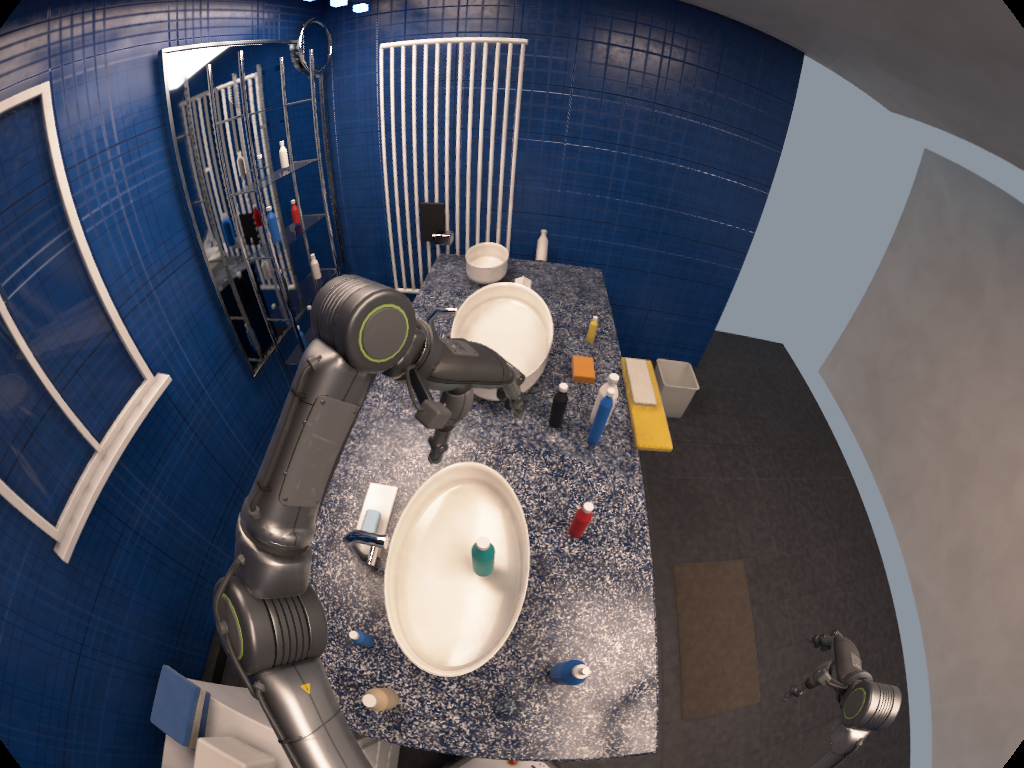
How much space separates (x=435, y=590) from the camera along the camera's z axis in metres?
0.917

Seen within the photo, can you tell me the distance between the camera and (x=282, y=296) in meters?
1.635

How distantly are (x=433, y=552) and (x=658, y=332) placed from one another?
2484 millimetres

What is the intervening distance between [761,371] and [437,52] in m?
3.664

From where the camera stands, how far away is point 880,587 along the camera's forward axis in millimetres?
1501

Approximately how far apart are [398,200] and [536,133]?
0.940 meters

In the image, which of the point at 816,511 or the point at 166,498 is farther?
the point at 816,511

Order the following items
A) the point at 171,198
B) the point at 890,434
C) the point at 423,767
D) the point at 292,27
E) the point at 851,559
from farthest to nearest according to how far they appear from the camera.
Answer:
the point at 890,434, the point at 851,559, the point at 292,27, the point at 423,767, the point at 171,198

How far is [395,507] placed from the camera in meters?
1.102

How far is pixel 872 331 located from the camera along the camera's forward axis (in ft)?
7.791

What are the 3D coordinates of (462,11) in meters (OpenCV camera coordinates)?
(-0.277, -2.086, 1.350)

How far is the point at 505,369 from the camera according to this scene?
1.418 ft

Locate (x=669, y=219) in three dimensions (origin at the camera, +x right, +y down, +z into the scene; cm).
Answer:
(104.6, -109.2, 218.2)

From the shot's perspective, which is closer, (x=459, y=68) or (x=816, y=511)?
(x=459, y=68)

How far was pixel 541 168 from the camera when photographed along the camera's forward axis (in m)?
2.049

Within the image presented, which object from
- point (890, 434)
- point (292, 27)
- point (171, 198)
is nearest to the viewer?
point (171, 198)

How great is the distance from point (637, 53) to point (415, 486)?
244.2 centimetres

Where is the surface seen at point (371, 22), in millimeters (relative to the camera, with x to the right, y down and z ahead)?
(-829, -2133, 1367)

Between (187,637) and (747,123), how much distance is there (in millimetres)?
4146

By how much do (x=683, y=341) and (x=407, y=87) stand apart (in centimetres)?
275.4

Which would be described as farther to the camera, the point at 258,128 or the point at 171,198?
the point at 258,128

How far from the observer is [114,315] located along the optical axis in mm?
741

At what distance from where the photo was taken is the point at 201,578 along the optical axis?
1194mm
